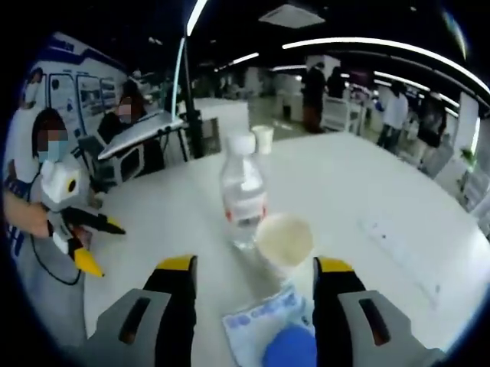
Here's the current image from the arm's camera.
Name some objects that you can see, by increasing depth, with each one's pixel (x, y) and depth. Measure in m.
white paper cup: [284, 242]; 0.173 m
clear plastic bottle: [243, 192]; 0.175 m
white paper cup: [263, 134]; 0.490 m
flat monitor: [361, 77]; 1.995 m
white chair: [336, 114]; 2.094 m

